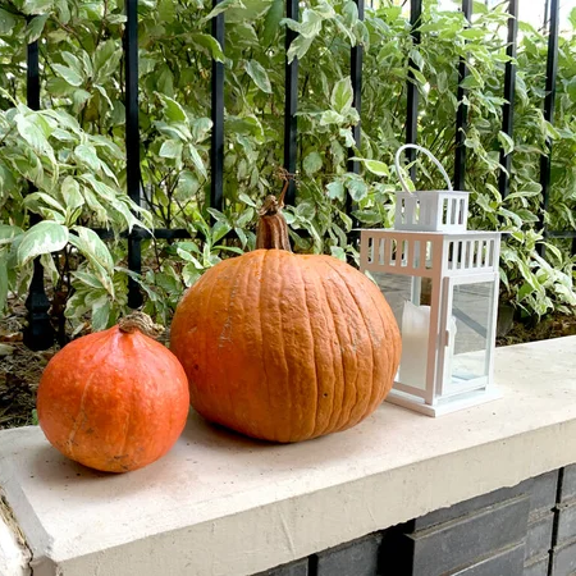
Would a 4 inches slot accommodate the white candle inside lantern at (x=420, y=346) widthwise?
yes
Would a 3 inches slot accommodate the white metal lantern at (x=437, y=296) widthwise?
no
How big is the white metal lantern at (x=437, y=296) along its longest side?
11.5 inches
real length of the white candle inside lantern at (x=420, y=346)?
3.5 inches
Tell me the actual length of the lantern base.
5.0 inches
